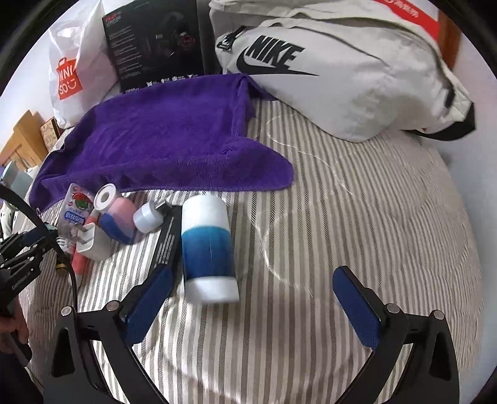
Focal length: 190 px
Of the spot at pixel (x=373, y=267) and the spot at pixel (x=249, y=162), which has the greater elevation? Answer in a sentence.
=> The spot at pixel (x=249, y=162) is higher.
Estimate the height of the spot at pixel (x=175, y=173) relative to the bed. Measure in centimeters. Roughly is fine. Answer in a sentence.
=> It's 3 cm up.
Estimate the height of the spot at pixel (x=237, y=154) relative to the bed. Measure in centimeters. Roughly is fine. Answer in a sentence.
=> It's 4 cm up.
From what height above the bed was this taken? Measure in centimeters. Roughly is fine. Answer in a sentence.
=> It's 14 cm up.
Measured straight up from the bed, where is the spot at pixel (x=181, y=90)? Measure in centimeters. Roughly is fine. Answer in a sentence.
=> It's 2 cm up.
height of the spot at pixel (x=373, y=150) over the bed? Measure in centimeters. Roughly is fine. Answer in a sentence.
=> Its height is 0 cm.
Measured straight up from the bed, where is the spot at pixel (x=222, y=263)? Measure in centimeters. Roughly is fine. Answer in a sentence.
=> It's 3 cm up.
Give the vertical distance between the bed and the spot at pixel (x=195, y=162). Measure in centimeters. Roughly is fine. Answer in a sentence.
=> Its height is 4 cm.
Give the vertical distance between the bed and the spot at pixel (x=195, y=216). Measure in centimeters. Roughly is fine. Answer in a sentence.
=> Its height is 3 cm.
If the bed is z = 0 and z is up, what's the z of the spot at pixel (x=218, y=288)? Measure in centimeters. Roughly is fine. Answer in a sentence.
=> It's 3 cm up.
